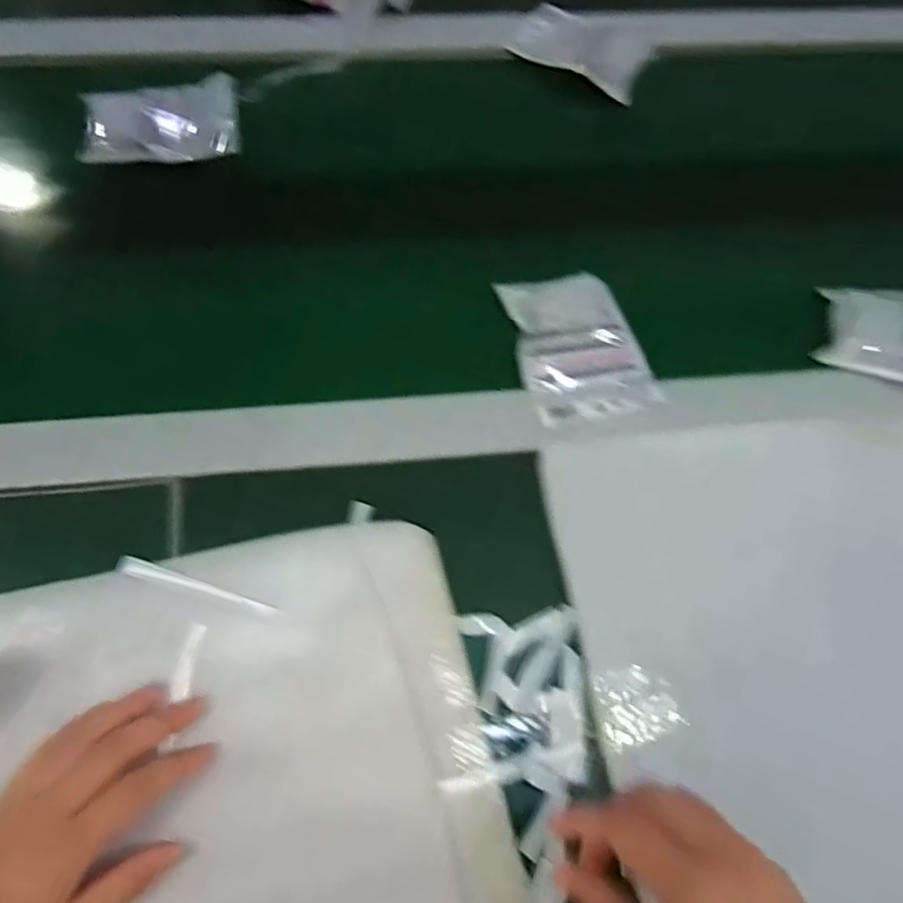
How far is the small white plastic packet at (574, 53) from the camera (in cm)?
68.4
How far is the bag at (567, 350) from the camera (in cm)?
52.6
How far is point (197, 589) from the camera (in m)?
0.41
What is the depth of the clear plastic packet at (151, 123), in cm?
60.2
